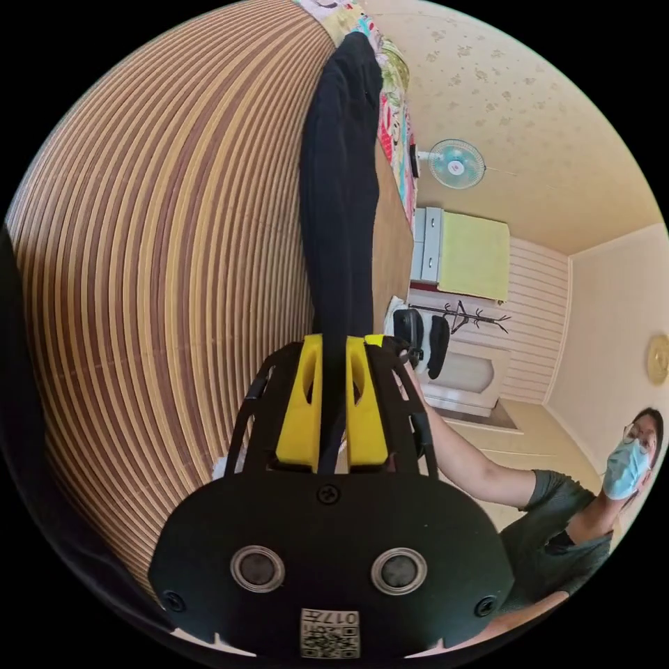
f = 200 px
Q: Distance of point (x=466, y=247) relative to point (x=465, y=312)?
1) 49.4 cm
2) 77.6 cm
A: 2)
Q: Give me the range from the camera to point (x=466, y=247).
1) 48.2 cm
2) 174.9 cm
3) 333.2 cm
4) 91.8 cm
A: 2)
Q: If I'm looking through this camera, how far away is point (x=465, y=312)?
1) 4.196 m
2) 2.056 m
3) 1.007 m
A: 2)
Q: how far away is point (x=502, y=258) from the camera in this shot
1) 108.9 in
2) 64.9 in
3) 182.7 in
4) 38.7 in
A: 2)
